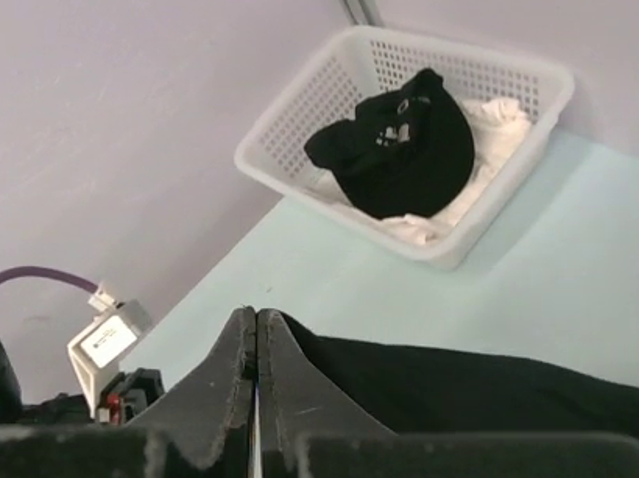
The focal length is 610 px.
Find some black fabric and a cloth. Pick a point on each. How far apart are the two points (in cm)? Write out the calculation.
Black fabric: pixel (399, 161), depth ≈ 69.8 cm
Cloth: pixel (499, 122), depth ≈ 68.6 cm
Gap across the image ≈ 11.9 cm
Depth gap = 69.8 − 68.6 = 1.2 cm
Total distance = √(gap across the image² + depth gap²) = √(11.9² + 1.2²) = 12.0 cm
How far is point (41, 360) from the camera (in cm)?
84.9
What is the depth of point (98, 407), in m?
0.41
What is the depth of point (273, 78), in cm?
82.4
